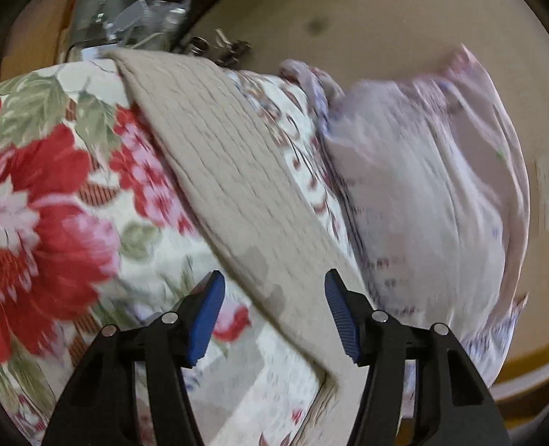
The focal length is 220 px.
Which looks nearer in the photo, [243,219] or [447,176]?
[243,219]

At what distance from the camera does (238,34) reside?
38.7cm

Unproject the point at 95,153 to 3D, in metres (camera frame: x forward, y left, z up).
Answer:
(0.080, 0.092, 0.035)

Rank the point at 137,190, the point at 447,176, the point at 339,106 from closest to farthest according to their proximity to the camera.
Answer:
the point at 137,190 → the point at 447,176 → the point at 339,106

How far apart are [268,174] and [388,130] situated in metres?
0.160

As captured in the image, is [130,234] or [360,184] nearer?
[130,234]

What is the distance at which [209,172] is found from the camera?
0.440 feet

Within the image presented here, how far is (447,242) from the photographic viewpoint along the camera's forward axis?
21.2cm

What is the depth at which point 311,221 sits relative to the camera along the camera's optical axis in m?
0.214

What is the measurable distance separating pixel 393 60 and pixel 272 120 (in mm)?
293

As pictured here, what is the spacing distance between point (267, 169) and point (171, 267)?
0.111m

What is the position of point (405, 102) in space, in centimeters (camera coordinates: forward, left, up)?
(21.2, -16.6, 15.2)

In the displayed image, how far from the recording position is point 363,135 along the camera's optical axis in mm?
230

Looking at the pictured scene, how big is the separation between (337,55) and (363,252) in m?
0.363

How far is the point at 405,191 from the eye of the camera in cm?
22.1

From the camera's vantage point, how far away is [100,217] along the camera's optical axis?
80mm

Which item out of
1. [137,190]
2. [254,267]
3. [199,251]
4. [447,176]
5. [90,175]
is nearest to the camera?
[90,175]

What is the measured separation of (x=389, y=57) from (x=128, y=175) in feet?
1.422

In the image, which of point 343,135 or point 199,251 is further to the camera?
point 343,135

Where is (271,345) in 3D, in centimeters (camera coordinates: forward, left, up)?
(14.5, 0.2, -9.1)

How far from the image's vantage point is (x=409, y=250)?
236 mm

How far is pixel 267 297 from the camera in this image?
0.486 feet

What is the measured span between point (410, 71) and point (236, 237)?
39.9cm
